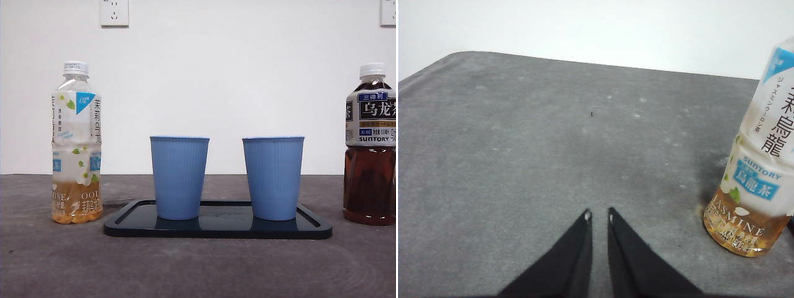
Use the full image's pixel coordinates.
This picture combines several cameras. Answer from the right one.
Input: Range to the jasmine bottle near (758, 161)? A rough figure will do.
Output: 0.20 m
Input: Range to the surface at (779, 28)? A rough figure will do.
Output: 0.64 m
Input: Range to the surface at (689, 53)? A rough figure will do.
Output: 0.68 m
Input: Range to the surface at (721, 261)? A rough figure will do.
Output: 0.25 m
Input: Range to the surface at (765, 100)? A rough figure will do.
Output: 0.19 m
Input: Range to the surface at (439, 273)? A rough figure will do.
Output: 0.22 m
